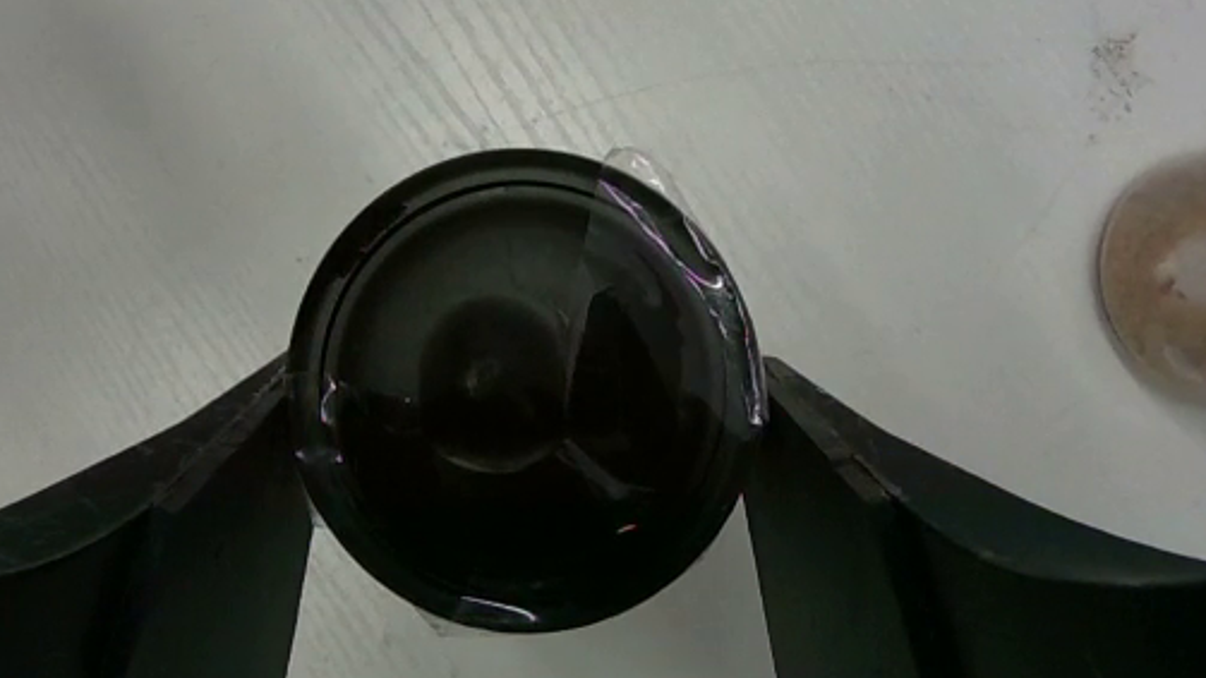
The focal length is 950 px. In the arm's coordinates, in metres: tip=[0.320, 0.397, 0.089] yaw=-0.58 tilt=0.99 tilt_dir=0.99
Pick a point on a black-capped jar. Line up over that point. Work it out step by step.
Black-capped jar: pixel (526, 389)
Where the gripper would land: (529, 373)
Gap right in the image ≈ 0.000 m
Gap up in the image ≈ -0.002 m
Image right, in the arm's axes = (cos(yaw), sin(yaw)) = (cos(-0.58), sin(-0.58)) = (0.836, -0.548)
Image up, in the arm's axes = (-sin(yaw), cos(yaw)) = (0.548, 0.836)
Move = gap right · image right + gap up · image up = 0.000 · (0.836, -0.548) + (-0.002) · (0.548, 0.836) = (-0.001, -0.002) m
Target = tip + move = (0.320, 0.397) + (-0.001, -0.002) = (0.319, 0.395) m
Length of the move = √((-0.001)² + (-0.002)²) = 0.002 m
Lined up already (within 0.02 m)? 0.002 < 0.02, so yes
